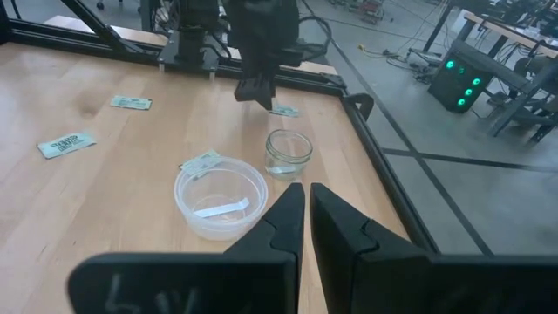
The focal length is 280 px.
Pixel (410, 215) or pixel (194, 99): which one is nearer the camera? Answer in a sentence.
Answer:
Between pixel (410, 215) and pixel (194, 99), the one closer to the camera is pixel (410, 215).
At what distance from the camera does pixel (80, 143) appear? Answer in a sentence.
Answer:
Pixel (80, 143) is at a depth of 39.9 cm.
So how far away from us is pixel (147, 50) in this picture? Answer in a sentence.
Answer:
The image puts pixel (147, 50) at a depth of 63.4 cm.
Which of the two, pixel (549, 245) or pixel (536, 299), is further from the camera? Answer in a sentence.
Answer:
When pixel (549, 245) and pixel (536, 299) are compared by camera distance, the farther is pixel (549, 245).
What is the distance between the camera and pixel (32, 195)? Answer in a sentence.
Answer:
In this image, the depth of pixel (32, 195) is roughly 32.3 cm.
